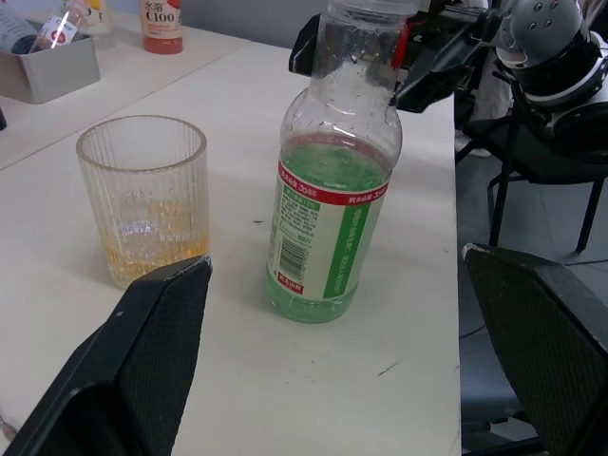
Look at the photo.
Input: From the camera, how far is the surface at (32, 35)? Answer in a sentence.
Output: It's roughly 45.4cm from the lens.
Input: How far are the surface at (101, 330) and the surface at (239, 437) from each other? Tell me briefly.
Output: Just about 14.8cm.
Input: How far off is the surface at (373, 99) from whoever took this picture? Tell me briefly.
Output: Close to 17.1cm.
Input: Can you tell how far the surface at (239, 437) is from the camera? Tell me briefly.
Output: Roughly 18.3cm from the viewpoint.
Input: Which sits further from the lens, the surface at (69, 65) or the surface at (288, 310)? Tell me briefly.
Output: The surface at (69, 65), by depth.
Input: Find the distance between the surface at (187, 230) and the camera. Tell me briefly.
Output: Depth: 22.0cm.
